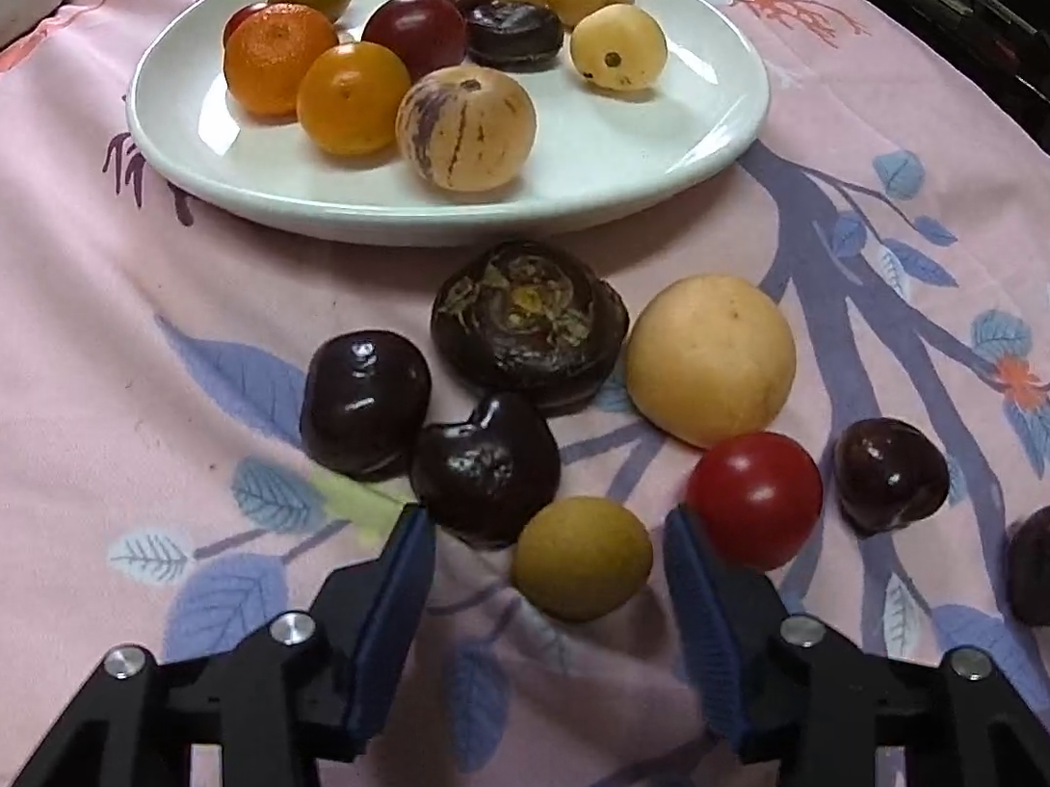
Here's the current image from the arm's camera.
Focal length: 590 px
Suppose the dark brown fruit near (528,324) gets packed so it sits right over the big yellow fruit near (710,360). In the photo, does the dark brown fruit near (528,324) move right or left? Right.
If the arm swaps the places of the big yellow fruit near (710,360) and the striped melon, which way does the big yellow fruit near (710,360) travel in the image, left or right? Left.
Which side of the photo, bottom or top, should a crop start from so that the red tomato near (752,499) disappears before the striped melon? Bottom.
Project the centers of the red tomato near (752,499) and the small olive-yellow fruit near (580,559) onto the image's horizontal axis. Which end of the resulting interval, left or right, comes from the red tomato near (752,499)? Right.
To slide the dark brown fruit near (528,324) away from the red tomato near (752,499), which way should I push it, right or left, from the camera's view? Left.
